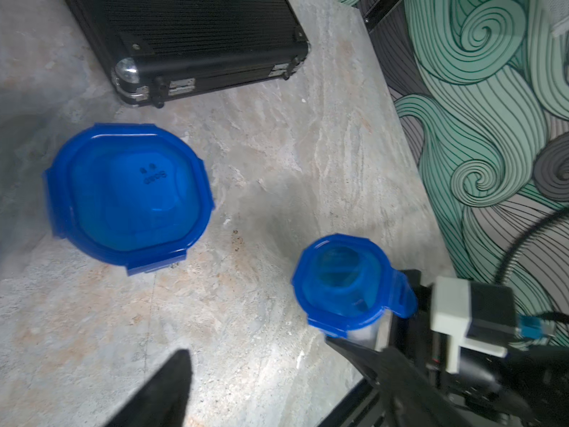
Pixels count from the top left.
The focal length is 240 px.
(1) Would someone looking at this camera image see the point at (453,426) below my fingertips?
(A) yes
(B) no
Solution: (A) yes
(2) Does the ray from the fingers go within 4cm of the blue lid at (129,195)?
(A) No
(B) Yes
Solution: (A) No
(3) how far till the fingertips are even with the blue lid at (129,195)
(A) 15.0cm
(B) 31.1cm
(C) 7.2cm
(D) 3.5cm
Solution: (C) 7.2cm
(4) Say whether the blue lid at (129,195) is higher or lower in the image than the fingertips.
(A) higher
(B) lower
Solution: (A) higher
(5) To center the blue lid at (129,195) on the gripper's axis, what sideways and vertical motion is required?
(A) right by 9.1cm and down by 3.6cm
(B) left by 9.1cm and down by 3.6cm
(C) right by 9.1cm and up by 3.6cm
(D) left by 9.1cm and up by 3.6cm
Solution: (D) left by 9.1cm and up by 3.6cm
